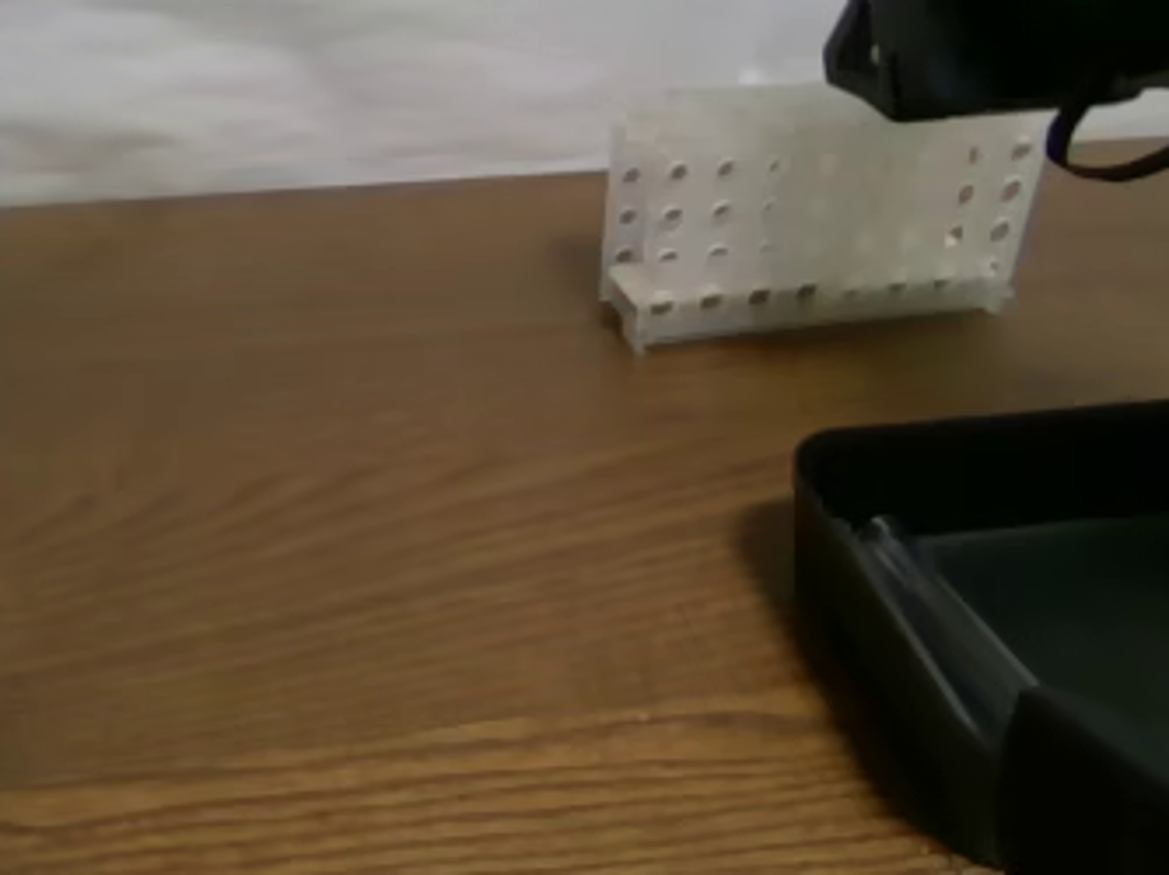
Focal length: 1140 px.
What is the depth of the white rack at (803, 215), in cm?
49.4
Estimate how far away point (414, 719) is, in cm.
31.4
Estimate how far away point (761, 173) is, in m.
0.450
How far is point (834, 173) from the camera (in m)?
0.456
